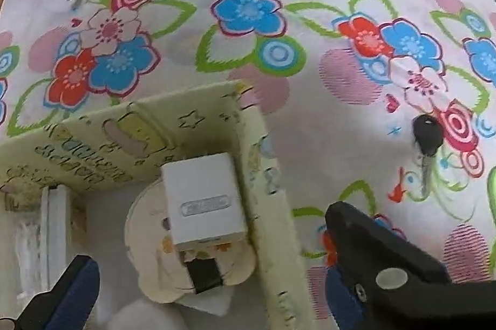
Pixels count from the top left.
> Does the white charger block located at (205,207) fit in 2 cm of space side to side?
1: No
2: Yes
1
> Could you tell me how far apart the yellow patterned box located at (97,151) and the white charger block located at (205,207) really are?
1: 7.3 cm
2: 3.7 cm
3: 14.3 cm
1
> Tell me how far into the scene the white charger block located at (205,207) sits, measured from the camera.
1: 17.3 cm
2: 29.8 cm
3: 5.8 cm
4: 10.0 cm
1
